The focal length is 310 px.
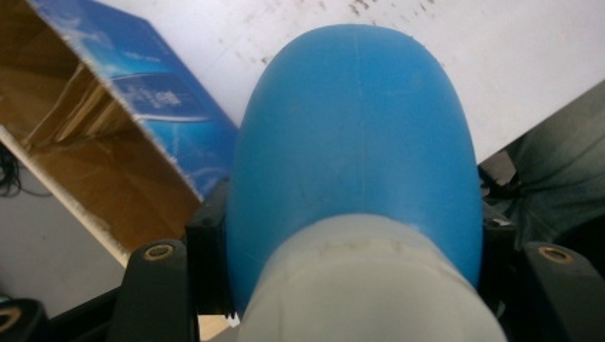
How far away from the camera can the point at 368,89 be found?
0.246 feet

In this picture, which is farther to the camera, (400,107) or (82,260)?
(82,260)

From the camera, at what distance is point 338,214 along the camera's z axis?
0.217 feet

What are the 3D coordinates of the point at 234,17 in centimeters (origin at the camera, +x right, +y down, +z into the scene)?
(-8.0, -18.1, 36.3)

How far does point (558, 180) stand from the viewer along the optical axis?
0.475 m

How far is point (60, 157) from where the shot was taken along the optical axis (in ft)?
0.905

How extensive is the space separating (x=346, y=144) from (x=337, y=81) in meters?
0.017

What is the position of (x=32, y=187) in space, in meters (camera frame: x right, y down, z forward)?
(-1.097, 0.065, 1.244)

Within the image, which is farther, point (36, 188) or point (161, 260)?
point (36, 188)

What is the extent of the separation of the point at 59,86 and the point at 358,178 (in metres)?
0.389

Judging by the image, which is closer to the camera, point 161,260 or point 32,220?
point 161,260

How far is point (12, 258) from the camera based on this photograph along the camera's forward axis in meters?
1.348

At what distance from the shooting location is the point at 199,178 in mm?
249

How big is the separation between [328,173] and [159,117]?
22.8cm

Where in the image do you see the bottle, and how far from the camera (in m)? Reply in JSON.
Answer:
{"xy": [357, 143], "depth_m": 0.070}

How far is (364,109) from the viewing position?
73 mm

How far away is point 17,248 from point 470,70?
1786 mm

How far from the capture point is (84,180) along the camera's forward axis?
280 mm
